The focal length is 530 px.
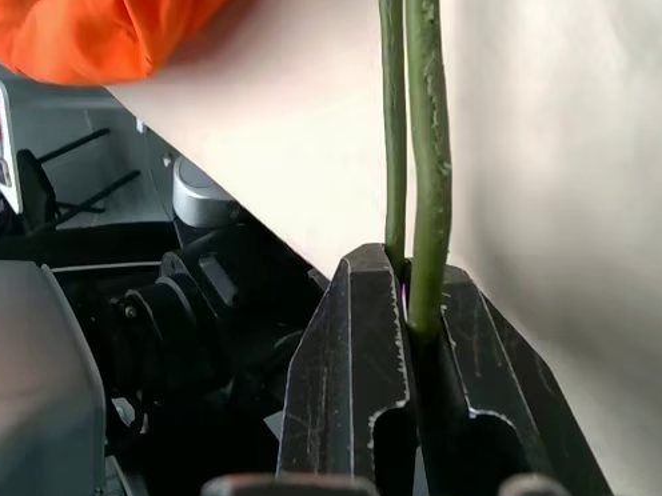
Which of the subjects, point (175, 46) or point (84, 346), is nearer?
point (175, 46)

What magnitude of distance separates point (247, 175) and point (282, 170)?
0.065 ft

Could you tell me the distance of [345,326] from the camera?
0.07 m

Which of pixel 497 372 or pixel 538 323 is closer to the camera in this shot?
pixel 497 372

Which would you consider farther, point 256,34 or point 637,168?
point 256,34

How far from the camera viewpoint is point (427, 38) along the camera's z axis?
63mm

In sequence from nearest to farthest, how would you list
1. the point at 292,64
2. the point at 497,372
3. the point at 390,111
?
the point at 497,372 → the point at 390,111 → the point at 292,64

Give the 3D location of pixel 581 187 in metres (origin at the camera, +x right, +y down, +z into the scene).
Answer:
(0.049, -0.012, 0.100)

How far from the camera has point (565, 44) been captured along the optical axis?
97mm

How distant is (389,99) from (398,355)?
0.04m

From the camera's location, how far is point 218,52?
0.18m

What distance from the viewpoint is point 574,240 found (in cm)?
10.3

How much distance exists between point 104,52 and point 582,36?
0.14 metres

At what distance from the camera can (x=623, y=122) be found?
0.09 metres

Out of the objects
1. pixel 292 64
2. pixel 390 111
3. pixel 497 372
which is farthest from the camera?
pixel 292 64

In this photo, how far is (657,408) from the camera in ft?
0.32

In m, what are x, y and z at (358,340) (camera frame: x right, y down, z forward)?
(0.003, 0.011, 0.064)

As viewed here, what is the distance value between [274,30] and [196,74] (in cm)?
5.0

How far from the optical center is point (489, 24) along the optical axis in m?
0.11

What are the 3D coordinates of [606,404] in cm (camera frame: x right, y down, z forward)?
(5.5, 3.1, 10.3)

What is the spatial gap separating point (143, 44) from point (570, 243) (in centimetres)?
12.5

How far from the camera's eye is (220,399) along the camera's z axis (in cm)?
36.8

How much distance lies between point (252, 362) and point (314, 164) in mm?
228
